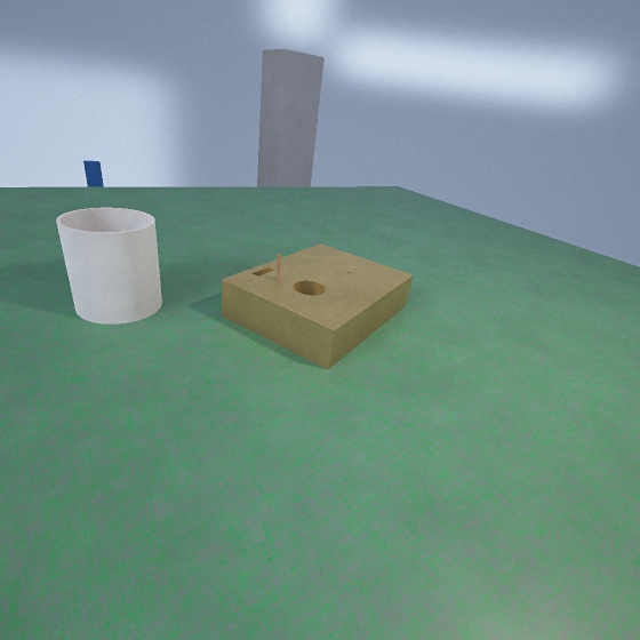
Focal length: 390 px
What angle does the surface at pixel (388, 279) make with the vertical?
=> 90°
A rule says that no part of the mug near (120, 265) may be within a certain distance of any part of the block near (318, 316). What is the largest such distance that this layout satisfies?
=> 7 centimeters
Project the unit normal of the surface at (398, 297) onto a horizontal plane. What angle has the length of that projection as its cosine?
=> 0°
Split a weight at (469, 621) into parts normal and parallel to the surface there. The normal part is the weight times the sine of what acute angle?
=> 90°
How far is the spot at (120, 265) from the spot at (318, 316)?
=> 21 centimeters
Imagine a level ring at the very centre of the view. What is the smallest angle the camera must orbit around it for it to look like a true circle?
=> 61°
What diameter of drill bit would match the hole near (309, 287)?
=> 4 centimeters
